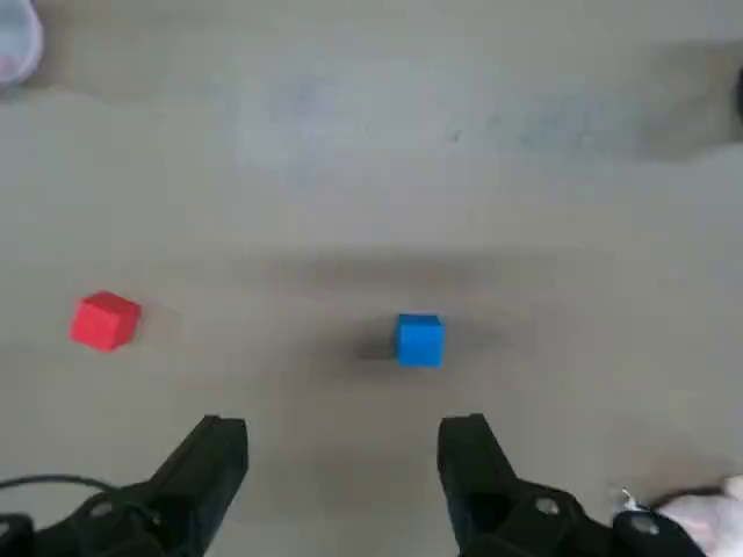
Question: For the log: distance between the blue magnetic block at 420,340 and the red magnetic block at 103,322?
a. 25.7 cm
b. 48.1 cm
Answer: a

